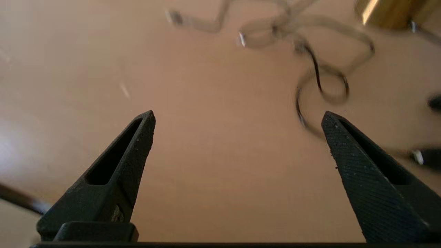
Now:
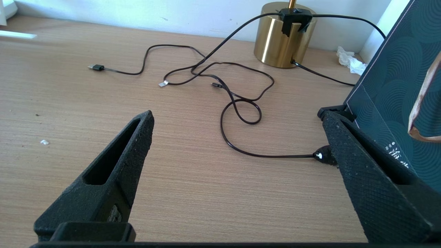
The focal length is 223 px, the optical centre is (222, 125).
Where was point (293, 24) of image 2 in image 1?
out of view
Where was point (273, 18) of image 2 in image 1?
out of view
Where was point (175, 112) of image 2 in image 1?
[248, 77]
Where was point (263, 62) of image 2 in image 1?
[366, 19]
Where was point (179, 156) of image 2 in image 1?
[247, 129]
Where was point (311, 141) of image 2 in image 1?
[409, 134]
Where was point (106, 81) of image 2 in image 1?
[181, 34]
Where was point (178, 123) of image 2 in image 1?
[250, 91]
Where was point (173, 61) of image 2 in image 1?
[252, 13]
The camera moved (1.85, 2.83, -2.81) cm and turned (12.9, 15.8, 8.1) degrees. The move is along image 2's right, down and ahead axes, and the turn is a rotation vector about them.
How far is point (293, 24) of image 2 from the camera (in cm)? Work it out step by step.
In image 1: out of view, so can't triangulate
Depth ≈ 42.1 cm
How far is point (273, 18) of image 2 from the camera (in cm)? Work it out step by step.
In image 1: out of view, so can't triangulate
Depth ≈ 43.1 cm
